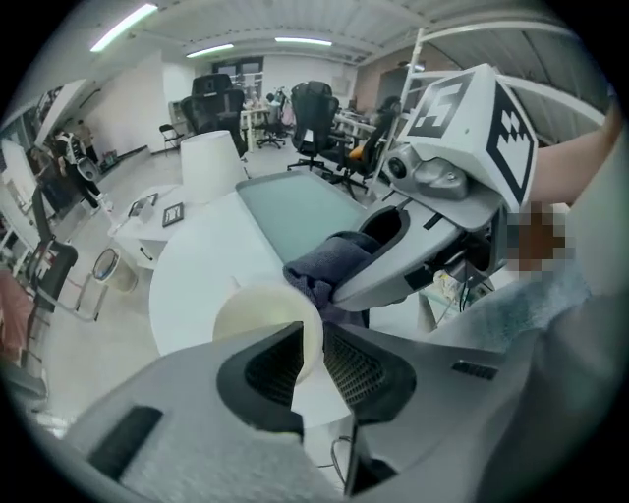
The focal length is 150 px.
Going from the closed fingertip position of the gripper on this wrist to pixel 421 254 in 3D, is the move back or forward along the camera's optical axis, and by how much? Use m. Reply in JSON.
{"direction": "back", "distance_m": 0.041}

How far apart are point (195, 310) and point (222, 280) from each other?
0.059 m

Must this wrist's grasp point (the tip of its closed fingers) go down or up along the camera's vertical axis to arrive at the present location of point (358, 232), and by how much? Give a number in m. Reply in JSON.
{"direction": "up", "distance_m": 0.069}

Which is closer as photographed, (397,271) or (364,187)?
(397,271)

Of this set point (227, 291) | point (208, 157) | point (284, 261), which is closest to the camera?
point (227, 291)

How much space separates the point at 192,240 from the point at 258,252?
142mm

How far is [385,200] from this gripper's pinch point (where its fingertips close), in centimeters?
11.6

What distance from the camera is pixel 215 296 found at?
7.22 inches

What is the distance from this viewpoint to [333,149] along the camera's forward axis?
1.398 m

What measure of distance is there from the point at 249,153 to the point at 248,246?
2.990 m

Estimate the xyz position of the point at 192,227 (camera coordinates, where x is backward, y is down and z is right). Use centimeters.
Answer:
(-25.3, -4.8, -25.1)

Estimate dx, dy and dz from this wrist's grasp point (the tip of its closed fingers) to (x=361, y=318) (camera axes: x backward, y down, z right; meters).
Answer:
(-0.023, 0.013, 0.037)

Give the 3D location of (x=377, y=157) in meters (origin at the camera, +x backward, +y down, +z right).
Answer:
(-1.356, -0.988, 0.673)

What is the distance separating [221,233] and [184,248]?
0.251ft

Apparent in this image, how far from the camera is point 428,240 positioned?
69mm

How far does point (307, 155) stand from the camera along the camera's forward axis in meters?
1.568

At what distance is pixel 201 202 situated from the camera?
35.2cm

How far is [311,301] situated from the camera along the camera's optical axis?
11.1 cm

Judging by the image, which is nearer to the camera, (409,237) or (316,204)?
(409,237)

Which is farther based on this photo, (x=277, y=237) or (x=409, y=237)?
(x=277, y=237)

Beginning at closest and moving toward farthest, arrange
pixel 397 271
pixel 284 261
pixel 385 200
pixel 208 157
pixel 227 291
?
pixel 397 271 < pixel 385 200 < pixel 227 291 < pixel 284 261 < pixel 208 157

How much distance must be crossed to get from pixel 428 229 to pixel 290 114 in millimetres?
3388

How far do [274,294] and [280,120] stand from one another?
3.483 m

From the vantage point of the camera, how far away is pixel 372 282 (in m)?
0.087

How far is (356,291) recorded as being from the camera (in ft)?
0.310

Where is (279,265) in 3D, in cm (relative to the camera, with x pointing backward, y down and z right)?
(-21.5, 2.3, -5.2)

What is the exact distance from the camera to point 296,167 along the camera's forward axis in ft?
6.701
